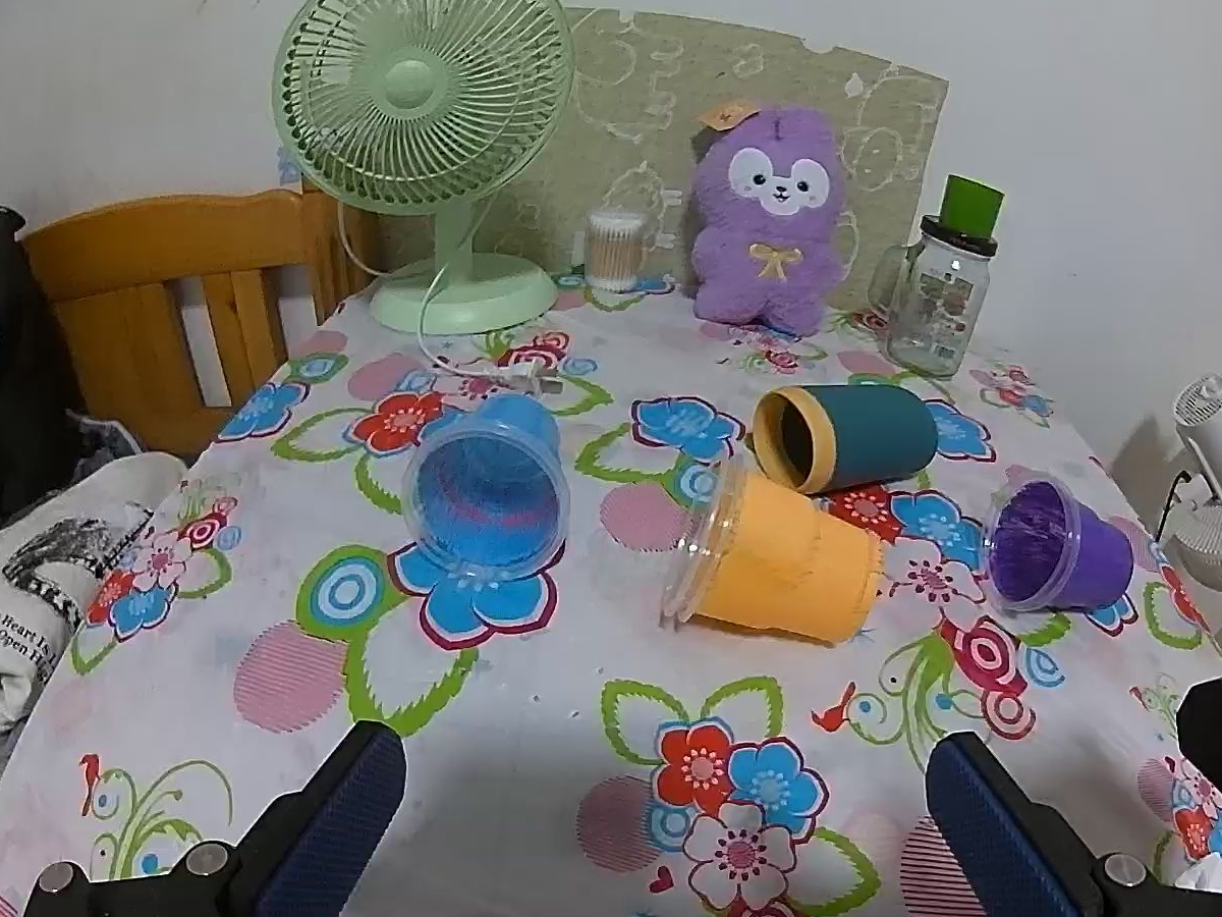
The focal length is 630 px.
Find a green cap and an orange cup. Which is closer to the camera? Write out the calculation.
Green cap: pixel (971, 207), depth ≈ 42.3 cm
Orange cup: pixel (774, 564), depth ≈ 24.4 cm
Comparison: 24.4 < 42.3
Answer: orange cup
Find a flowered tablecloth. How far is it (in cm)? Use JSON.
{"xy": [555, 712], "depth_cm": 24.1}
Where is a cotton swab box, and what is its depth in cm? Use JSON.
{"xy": [616, 249], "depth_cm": 54.8}
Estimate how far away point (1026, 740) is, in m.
0.249
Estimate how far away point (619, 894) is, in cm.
19.0
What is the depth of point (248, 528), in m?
0.290
